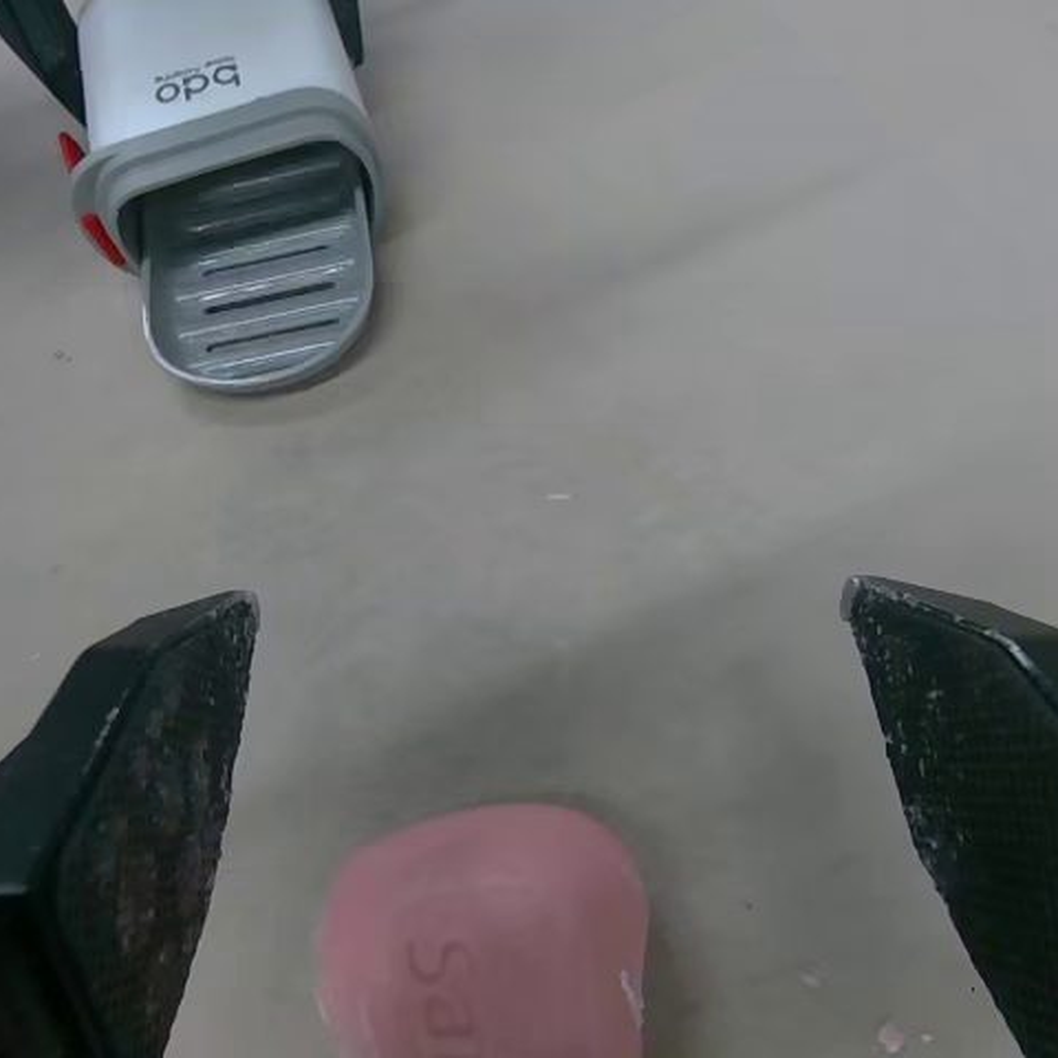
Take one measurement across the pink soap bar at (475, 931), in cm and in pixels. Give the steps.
Actual size ≈ 4.3 cm
Endpoints: (320, 931), (646, 931)
Size in the image = 646 - 320 = 326 px
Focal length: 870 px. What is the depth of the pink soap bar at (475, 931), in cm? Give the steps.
Distance = focal length × actual size / size in the image = 870 × 4.3 / 326 = 11.5 cm
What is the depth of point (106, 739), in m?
0.06
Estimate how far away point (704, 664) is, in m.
0.15
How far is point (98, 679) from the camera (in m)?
0.07
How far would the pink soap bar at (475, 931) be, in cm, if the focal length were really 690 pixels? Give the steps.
Distance = focal length × actual size / size in the image = 690 × 4.3 / 326 = 9.1 cm
